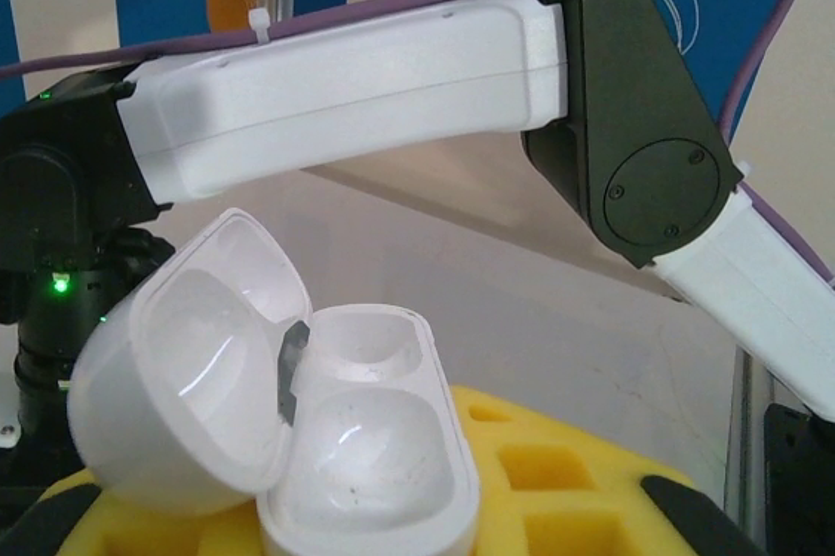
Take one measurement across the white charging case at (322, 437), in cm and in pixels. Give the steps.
Actual span ≈ 4.0 cm
Endpoints: (111, 313), (474, 527)
Span in the image = √((474 - 111)² + (527 - 313)²) = 421 px
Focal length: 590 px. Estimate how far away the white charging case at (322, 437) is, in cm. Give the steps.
Distance = focal length · actual span / span in the image = 590 · 4.0 / 421 = 5.6 cm
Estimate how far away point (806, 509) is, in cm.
40.3
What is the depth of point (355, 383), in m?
0.068
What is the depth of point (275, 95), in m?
0.236
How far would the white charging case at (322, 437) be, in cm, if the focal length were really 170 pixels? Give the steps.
Distance = focal length · actual span / span in the image = 170 · 4.0 / 421 = 1.6 cm
